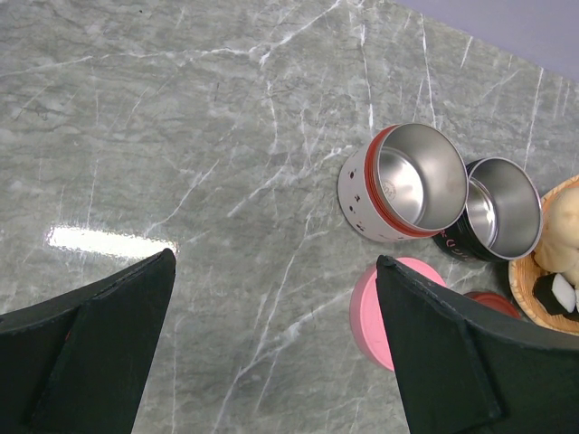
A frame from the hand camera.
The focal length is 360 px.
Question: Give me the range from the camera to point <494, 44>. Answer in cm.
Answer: Looks like 53.8 cm.

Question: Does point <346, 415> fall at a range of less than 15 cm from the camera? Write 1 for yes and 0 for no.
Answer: 0

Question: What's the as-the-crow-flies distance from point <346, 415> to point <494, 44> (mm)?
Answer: About 564 mm.

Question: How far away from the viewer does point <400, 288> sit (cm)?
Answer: The depth is 11.7 cm.

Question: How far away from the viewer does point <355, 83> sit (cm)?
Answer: Somewhere near 43.1 cm.

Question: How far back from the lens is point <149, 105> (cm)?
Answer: Estimated at 34.1 cm.

